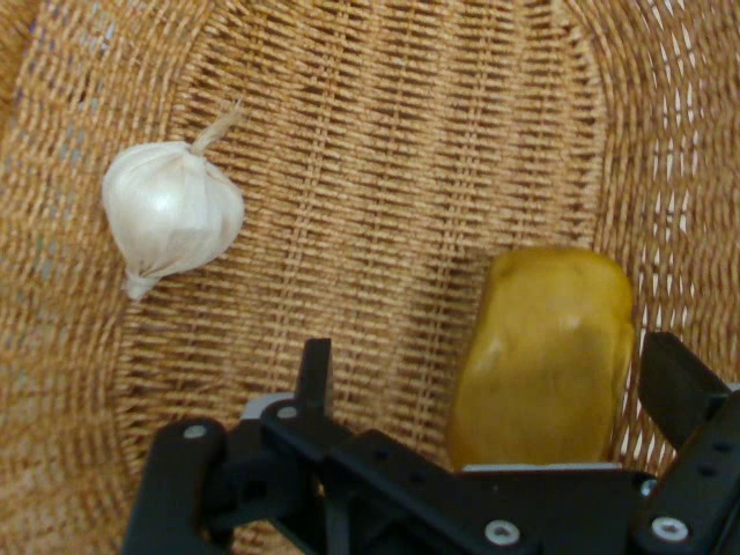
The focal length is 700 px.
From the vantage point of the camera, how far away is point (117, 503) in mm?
255

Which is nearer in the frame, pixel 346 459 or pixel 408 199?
pixel 346 459

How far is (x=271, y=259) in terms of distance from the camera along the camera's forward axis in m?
0.27

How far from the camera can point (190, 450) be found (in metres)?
0.12

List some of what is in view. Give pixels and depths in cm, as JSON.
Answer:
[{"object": "white garlic bulb", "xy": [171, 213], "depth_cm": 23.1}, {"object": "yellow-brown rounded vegetable", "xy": [544, 360], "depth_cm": 21.5}]

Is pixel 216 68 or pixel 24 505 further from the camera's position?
pixel 216 68

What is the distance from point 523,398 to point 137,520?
137 millimetres

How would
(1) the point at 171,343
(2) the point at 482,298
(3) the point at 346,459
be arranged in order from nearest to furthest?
1. (3) the point at 346,459
2. (2) the point at 482,298
3. (1) the point at 171,343

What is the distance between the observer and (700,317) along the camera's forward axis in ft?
0.76

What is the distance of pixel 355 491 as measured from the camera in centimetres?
11.3

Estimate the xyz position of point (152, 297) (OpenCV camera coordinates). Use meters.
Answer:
(-0.084, 0.008, 0.271)

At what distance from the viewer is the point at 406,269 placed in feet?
0.89

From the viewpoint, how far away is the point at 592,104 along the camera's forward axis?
27.9 centimetres

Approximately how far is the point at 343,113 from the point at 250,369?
0.11 m

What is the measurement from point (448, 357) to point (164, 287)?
4.43 inches

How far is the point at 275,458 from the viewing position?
0.13m

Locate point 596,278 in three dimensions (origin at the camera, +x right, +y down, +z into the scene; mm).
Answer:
(71, 0, 221)

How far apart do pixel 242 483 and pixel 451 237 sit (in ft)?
0.53
